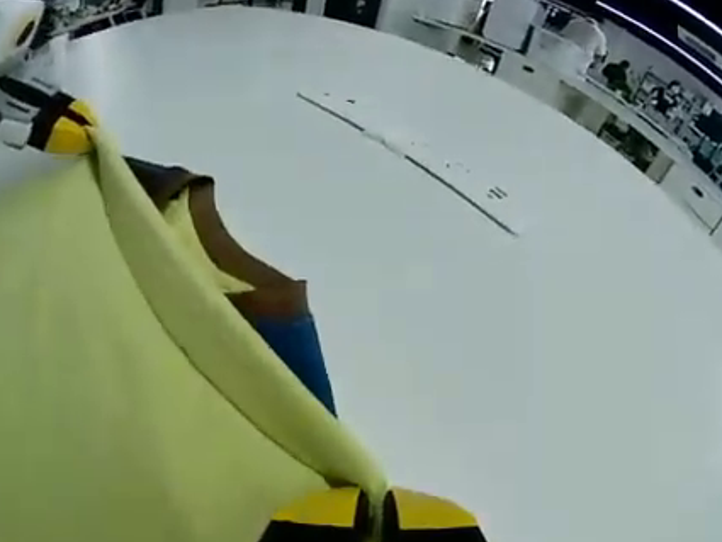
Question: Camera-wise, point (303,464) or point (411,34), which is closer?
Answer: Measured from the camera, the closer of point (303,464) and point (411,34) is point (303,464).

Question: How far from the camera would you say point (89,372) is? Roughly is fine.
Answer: Point (89,372) is at a depth of 12 cm.

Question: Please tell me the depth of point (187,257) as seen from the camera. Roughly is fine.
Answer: The picture puts point (187,257) at a depth of 16 cm.

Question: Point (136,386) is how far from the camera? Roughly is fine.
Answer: In camera coordinates, point (136,386) has a depth of 12 cm.

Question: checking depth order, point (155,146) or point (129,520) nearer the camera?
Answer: Between point (155,146) and point (129,520), the one closer to the camera is point (129,520).

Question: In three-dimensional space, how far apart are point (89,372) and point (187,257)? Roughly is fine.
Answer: The straight-line distance between point (89,372) and point (187,257) is 7 cm.

